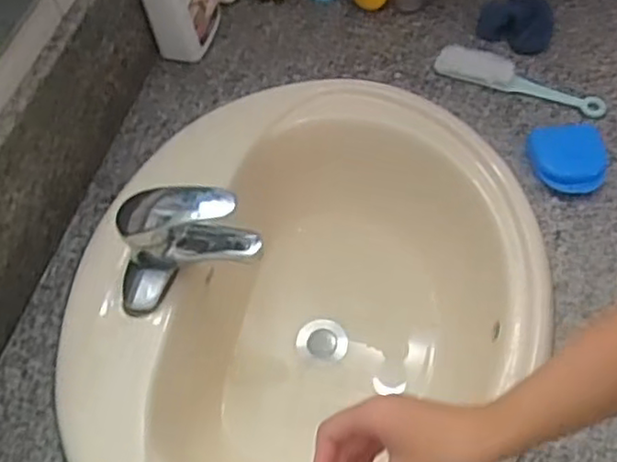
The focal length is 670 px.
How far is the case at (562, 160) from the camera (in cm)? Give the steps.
Edges: (526, 158), (609, 158)
Real span ≈ 9.1 cm
Span in the image = 609 - 526 = 83 px
Depth = focal length × real span / span in the image = 670 × 9.1 / 83 = 73.5 cm
